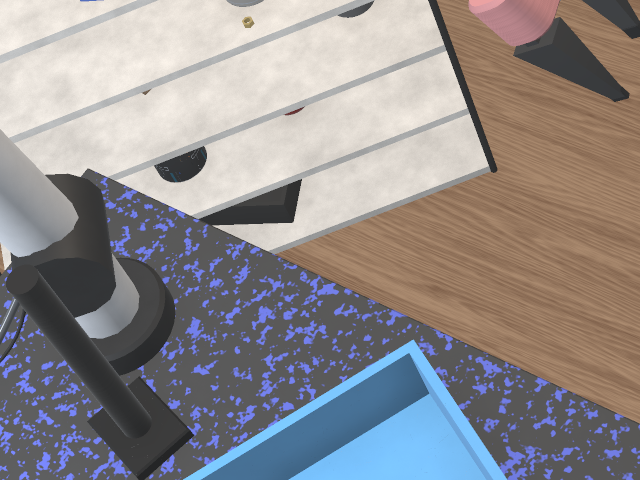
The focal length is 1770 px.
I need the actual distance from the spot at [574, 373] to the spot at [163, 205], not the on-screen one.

About 0.73 meters

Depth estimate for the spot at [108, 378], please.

About 1.53 meters

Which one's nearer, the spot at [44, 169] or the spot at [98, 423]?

The spot at [98, 423]

